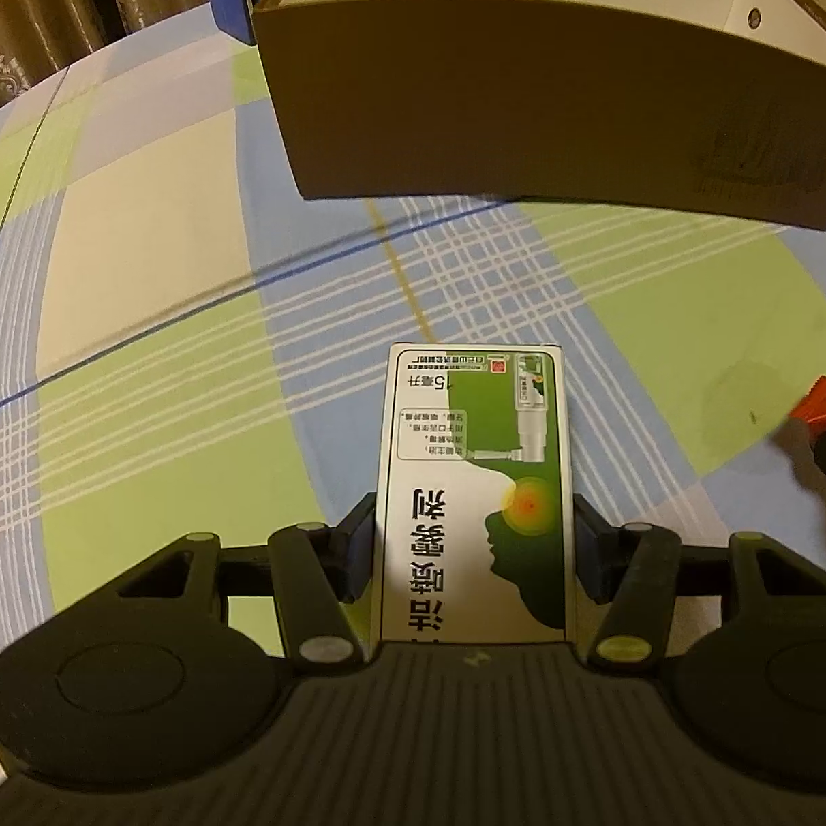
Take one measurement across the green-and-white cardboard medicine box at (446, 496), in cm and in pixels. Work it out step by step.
Real size ≈ 5.3 cm
Endpoints: (378, 496), (572, 496)
Size in the image = 572 - 378 = 194 px
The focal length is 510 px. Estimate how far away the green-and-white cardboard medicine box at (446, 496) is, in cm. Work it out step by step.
Distance from the camera = focal length · real size / size in the image = 510 · 5.3 / 194 = 13.9 cm
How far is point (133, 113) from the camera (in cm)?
30.5
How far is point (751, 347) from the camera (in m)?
0.23
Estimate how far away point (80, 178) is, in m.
0.27
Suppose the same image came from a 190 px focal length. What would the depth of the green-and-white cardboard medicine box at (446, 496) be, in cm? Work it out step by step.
Distance from the camera = focal length · real size / size in the image = 190 · 5.3 / 194 = 5.2 cm
